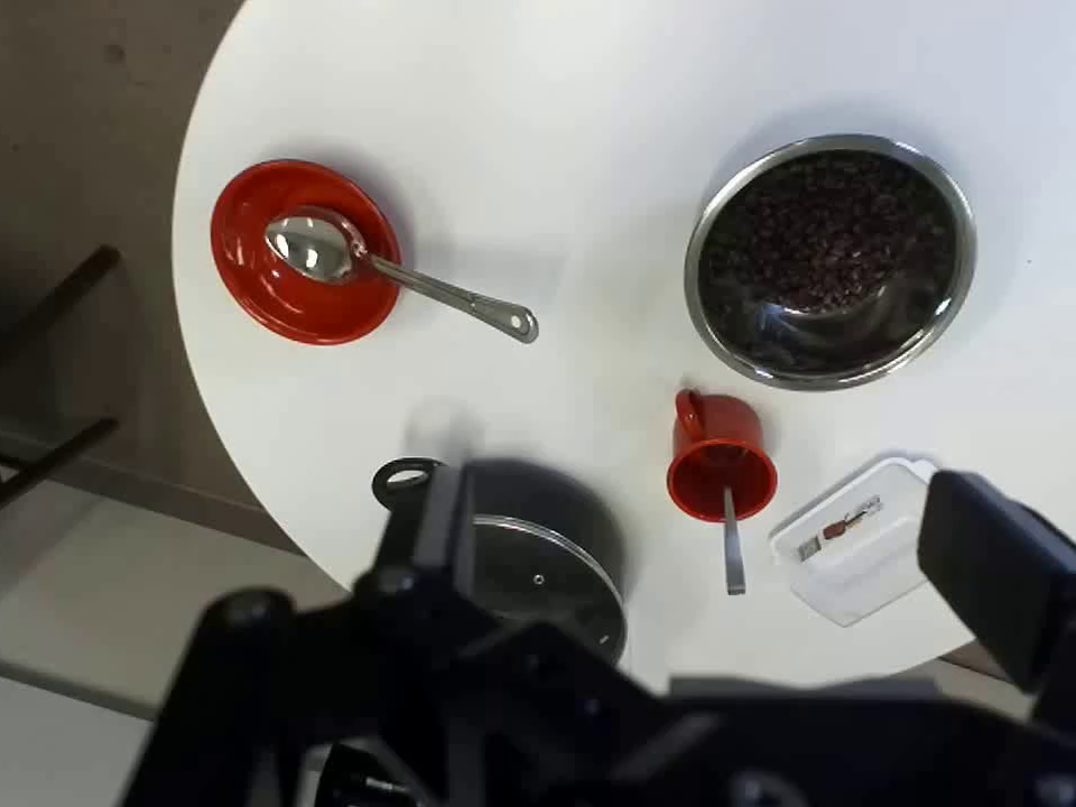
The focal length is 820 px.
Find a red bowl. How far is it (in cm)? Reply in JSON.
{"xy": [317, 312], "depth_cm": 72.6}
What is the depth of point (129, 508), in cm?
210.4
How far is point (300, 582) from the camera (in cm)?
204.5
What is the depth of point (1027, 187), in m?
0.62
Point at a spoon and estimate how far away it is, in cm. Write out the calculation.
Position in the image: (731, 522)
Opposite edges: (725, 487), (737, 595)
Size in the image = √((737 − 725)² + (595 − 487)²) = 109 px
Real size ≈ 9.8 cm
Depth = focal length × real size ÷ size in the image = 820 × 9.8 ÷ 109 = 73.7 cm
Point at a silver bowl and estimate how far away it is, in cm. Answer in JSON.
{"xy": [835, 349], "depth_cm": 66.8}
